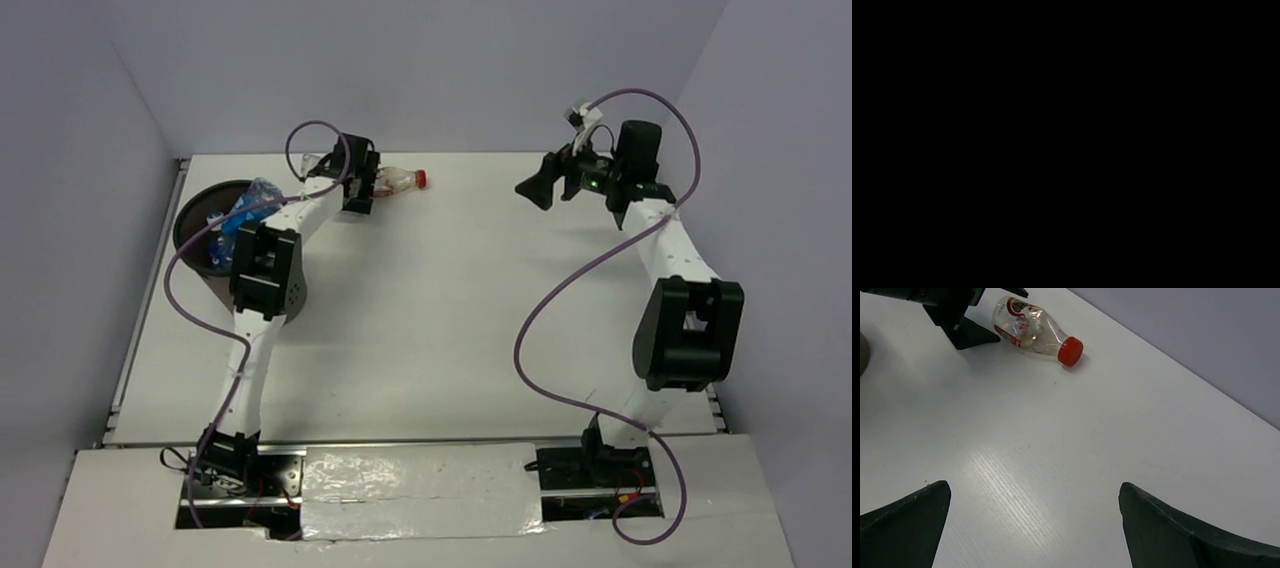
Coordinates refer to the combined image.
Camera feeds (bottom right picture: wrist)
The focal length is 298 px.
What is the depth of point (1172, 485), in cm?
36.1
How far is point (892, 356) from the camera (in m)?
0.517
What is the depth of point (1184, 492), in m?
0.355
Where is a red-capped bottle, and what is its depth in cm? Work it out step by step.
Pixel: (1026, 327)
Opposite edges: (993, 313), (1083, 349)
Size in pixels = √((1083 - 993)² + (349 - 313)²) = 97 px
Physical size ≈ 15.0 cm
Depth = focal length × physical size / size in pixels = 298 × 15.0 / 97 = 46.1 cm
